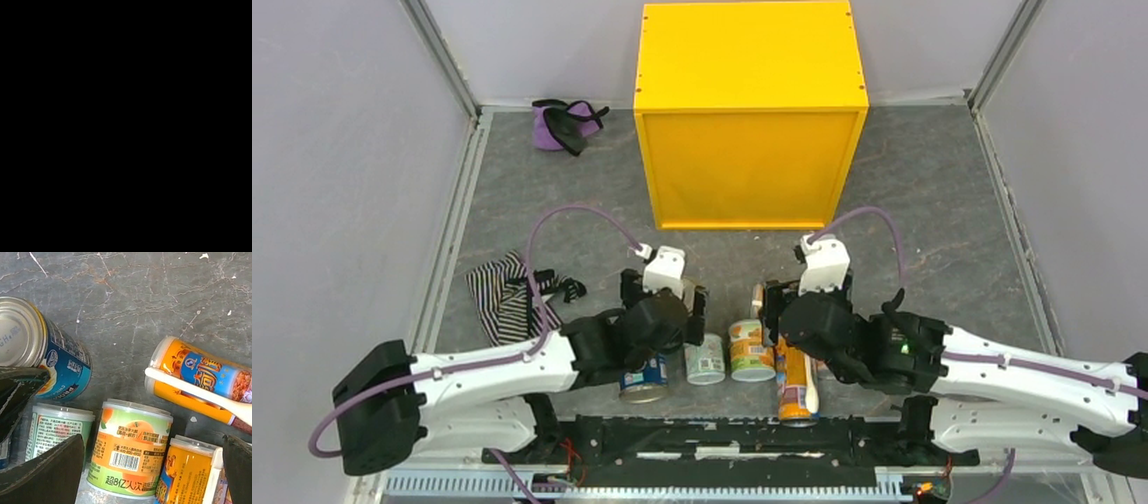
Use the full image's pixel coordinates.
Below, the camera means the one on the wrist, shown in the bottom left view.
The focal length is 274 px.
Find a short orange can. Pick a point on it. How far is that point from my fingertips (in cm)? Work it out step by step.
Where the fingertips would meet: pixel (152, 445), depth ≈ 14.9 cm
Short orange can: pixel (131, 448), depth ≈ 25.4 cm
Forward = object depth - fingertip depth = 25.4 - 14.9 = 10.5 cm
Right of the fingertips ≈ -2.0 cm
Down from the fingertips ≈ 1.5 cm
Straight-line distance = √(forward² + right² + down²) = √(10.5² + (-2.0)² + 1.5²) = 10.8 cm
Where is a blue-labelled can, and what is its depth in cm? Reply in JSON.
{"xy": [24, 350], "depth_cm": 24.0}
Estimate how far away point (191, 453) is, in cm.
25.3
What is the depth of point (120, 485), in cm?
25.2
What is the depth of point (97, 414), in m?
0.34
